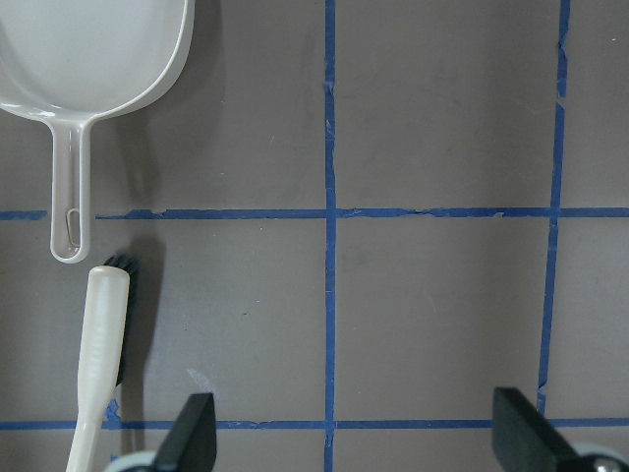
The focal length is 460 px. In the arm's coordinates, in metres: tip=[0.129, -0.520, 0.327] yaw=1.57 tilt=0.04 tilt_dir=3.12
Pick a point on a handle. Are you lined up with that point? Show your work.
Handle: at (71, 137)
Where the gripper would land: (328, 269)
Gap right in the image ≈ -0.227 m
Gap up in the image ≈ 0.135 m
Image right, in the arm's axes = (cos(yaw), sin(yaw)) = (cos(1.57), sin(1.57)) = (0.001, 1.000)
Image up, in the arm's axes = (-sin(yaw), cos(yaw)) = (-1.000, 0.001)
Move = gap right · image right + gap up · image up = -0.227 · (0.001, 1.000) + 0.135 · (-1.000, 0.001) = (-0.135, -0.227) m
Goal = tip + move = (0.129, -0.520) + (-0.135, -0.227) = (-0.006, -0.747) m
Distance to move = √((-0.135)² + (-0.227)²) = 0.264 m
Lined up (within 0.02 m)? 0.264 ≥ 0.02, so no
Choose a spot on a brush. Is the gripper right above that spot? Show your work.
Brush: at (110, 297)
Where the gripper would land: (328, 269)
Gap right in the image ≈ -0.212 m
Gap up in the image ≈ -0.015 m
Image right, in the arm's axes = (cos(yaw), sin(yaw)) = (cos(1.57), sin(1.57)) = (0.001, 1.000)
Image up, in the arm's axes = (-sin(yaw), cos(yaw)) = (-1.000, 0.001)
Move = gap right · image right + gap up · image up = -0.212 · (0.001, 1.000) + (-0.015) · (-1.000, 0.001) = (0.015, -0.212) m
Goal = tip + move = (0.129, -0.520) + (0.015, -0.212) = (0.144, -0.732) m
Distance to move = √(0.015² + (-0.212)²) = 0.213 m
Lined up (within 0.02 m)? 0.213 ≥ 0.02, so no
